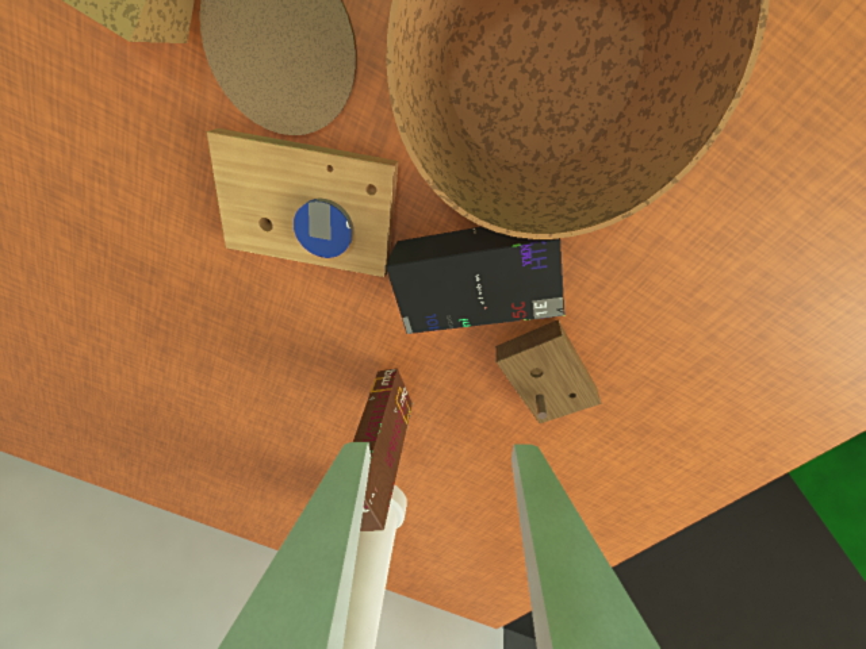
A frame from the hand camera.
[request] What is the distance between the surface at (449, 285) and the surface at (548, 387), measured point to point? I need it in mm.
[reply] roughly 126 mm
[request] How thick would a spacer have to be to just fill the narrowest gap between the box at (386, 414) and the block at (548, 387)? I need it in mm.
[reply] roughly 88 mm
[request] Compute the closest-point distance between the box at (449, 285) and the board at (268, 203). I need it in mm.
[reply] roughly 4 mm
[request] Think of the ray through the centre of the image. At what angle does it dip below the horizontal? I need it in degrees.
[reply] roughly 55 deg
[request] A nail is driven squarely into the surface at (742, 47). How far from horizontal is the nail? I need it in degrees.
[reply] roughly 2 deg
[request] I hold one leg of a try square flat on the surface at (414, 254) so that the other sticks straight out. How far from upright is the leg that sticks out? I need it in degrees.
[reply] roughly 89 deg
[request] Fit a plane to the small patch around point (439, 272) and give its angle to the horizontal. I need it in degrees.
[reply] roughly 0 deg
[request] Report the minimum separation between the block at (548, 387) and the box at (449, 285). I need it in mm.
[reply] roughly 30 mm
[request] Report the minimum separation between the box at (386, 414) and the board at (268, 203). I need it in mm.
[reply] roughly 95 mm
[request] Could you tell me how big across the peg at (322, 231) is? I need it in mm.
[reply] roughly 39 mm
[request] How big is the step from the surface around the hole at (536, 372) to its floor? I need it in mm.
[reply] roughly 4 mm
